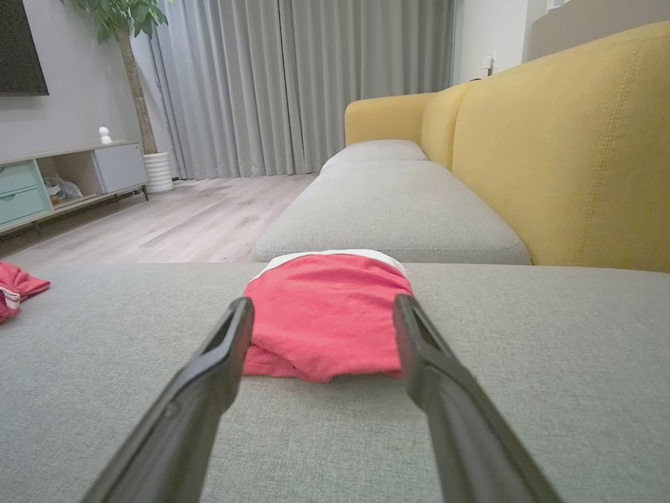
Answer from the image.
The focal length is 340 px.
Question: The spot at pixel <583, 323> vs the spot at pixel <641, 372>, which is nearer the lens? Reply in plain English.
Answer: Comparing how far the spot at pixel <583, 323> and the spot at pixel <641, 372> are from the camera, the nearer is the spot at pixel <641, 372>.

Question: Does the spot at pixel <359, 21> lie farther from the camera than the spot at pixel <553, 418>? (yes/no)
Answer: Yes.

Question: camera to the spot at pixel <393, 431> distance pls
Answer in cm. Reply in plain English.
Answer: From the viewpoint of this photo, the spot at pixel <393, 431> is 21.6 cm away.

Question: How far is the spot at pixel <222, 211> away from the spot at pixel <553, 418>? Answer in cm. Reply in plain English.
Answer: The direct distance between the spot at pixel <222, 211> and the spot at pixel <553, 418> works out to 244.8 cm.

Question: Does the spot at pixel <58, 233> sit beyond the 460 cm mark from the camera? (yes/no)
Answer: No.

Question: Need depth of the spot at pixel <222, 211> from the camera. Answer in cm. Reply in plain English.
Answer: Relative to the camera, the spot at pixel <222, 211> sits at a depth of 244.4 cm.

